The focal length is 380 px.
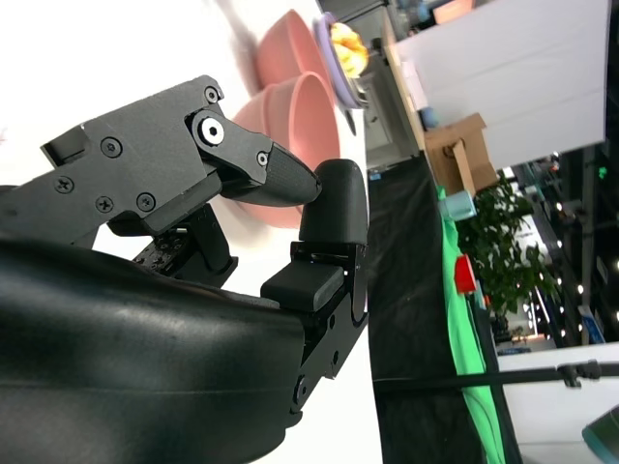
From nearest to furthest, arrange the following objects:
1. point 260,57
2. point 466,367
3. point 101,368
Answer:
point 101,368 < point 260,57 < point 466,367

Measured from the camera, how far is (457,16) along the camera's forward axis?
1.792 meters

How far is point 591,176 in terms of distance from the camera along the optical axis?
4239mm

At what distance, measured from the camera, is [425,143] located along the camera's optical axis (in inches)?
76.01

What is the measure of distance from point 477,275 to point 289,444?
3.360m

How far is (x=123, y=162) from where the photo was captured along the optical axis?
0.070 metres

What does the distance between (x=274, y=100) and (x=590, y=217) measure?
537.6 cm

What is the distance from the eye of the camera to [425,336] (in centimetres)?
84.2

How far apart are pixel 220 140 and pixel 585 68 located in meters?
2.461

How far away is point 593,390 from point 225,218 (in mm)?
2070

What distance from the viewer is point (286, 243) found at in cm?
37.0

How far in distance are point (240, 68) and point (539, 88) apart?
213.8 centimetres

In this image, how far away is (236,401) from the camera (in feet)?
0.234

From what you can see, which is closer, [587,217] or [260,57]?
[260,57]

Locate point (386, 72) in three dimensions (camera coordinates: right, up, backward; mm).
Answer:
(337, 739, -1726)

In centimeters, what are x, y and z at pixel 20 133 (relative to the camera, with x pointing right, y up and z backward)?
(-11.8, 4.1, -15.3)

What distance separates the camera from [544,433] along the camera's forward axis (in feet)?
5.550

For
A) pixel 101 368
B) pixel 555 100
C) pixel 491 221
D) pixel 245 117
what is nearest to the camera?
pixel 101 368

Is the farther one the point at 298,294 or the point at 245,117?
the point at 245,117

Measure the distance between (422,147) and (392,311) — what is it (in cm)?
115.6

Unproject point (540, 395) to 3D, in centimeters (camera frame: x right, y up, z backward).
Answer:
(106.1, -75.2, -175.4)

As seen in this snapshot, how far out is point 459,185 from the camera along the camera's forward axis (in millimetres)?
1958

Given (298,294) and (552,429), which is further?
(552,429)
